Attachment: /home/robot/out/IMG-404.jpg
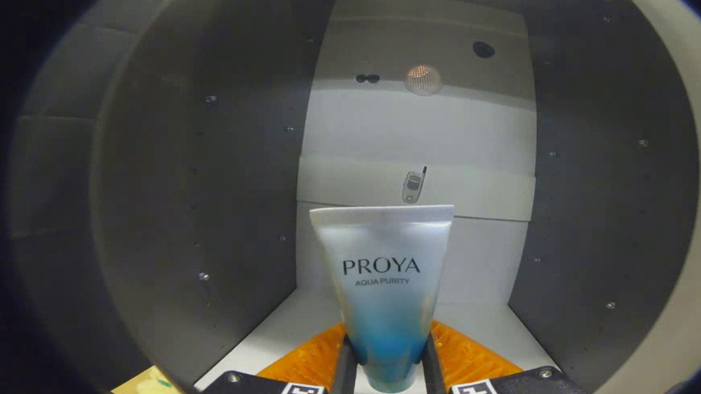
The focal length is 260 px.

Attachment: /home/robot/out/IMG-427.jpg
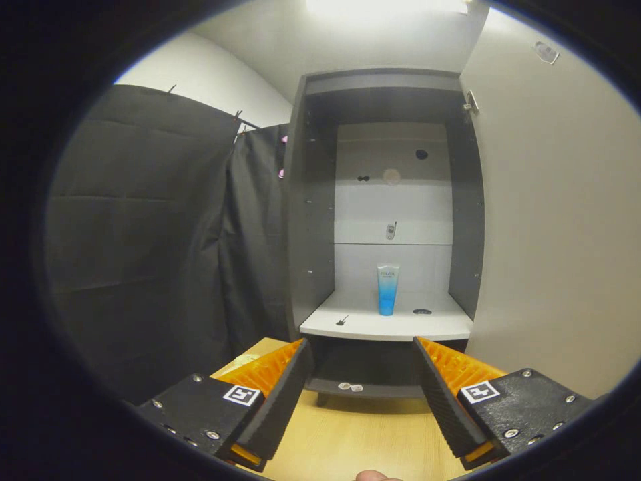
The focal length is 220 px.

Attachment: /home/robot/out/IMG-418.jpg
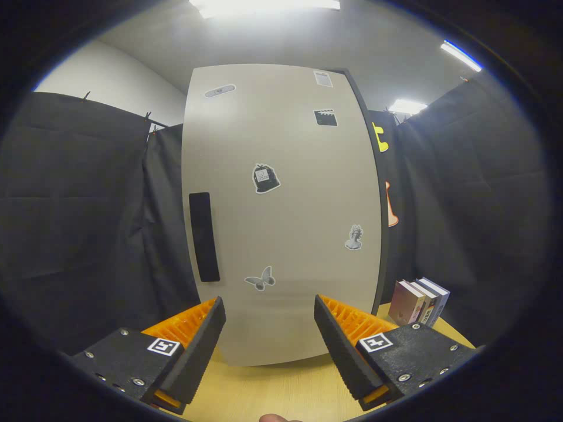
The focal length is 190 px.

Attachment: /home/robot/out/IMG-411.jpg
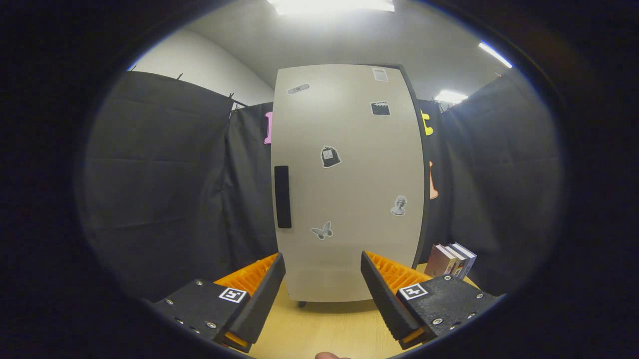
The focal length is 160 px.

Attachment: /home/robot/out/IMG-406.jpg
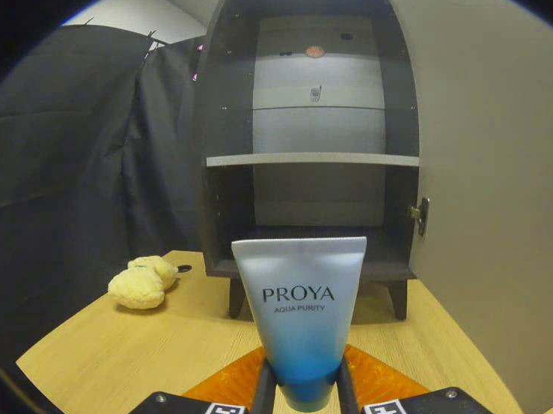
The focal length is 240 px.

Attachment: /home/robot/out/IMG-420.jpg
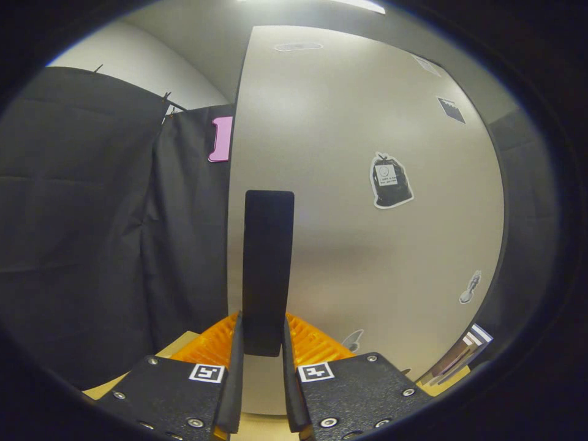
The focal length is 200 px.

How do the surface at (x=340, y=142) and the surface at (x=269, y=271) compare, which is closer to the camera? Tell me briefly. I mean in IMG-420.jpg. The nearer one is the surface at (x=269, y=271).
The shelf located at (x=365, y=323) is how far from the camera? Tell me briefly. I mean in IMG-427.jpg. 39.8 cm, roughly.
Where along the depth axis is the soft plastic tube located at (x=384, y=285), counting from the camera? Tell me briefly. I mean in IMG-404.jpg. 8.9 cm, roughly.
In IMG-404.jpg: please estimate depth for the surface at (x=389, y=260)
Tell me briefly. 8.6 cm from the camera.
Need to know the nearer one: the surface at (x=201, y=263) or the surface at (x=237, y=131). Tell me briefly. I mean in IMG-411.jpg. Pretty sure it's the surface at (x=201, y=263).
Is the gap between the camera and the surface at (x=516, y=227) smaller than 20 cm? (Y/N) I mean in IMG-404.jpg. N
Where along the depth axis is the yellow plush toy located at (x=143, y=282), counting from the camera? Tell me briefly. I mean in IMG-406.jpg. The depth is 42.1 cm.
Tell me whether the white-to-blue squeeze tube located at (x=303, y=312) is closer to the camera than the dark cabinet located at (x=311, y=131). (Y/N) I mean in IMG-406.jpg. Y
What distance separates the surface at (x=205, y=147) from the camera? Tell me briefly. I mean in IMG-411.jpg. Maybe 92.9 cm.
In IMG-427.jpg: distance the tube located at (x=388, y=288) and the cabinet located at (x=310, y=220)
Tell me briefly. My estimate is 23.3 cm.
